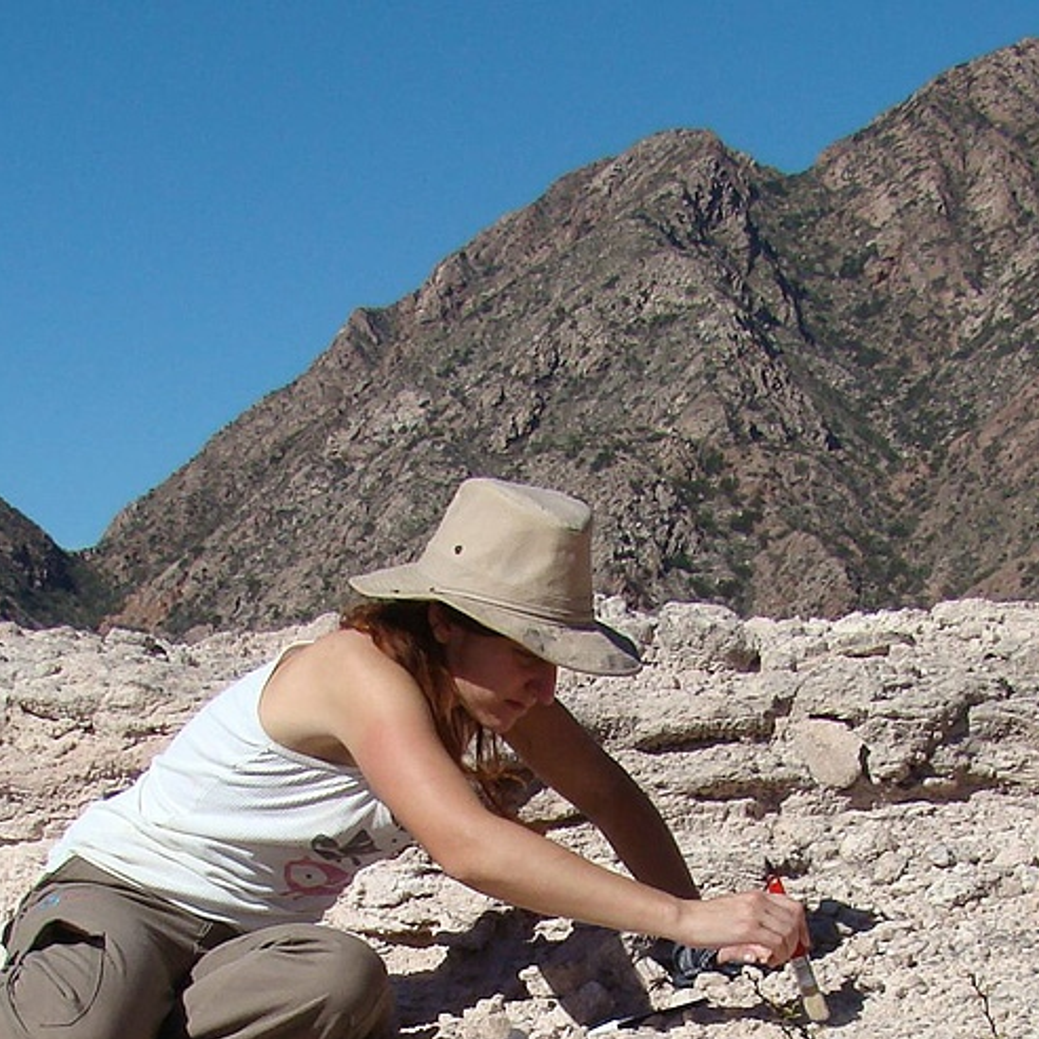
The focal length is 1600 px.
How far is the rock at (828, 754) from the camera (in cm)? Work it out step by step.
Edge pixels: (793, 750), (864, 750)
Physical size ≈ 18.6 cm
Size in pixels = 864 - 793 = 71 px
Depth = focal length · physical size / size in pixels = 1600 · 18.6 / 71 = 419.2 cm
